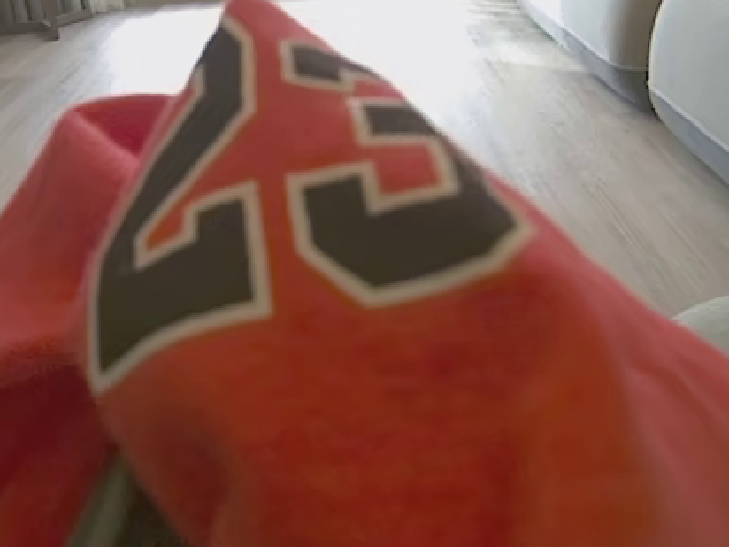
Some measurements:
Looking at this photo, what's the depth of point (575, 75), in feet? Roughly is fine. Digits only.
7

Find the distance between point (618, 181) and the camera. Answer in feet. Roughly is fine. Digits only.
5

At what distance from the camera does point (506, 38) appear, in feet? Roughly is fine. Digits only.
8

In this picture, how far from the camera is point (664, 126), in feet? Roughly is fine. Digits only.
6

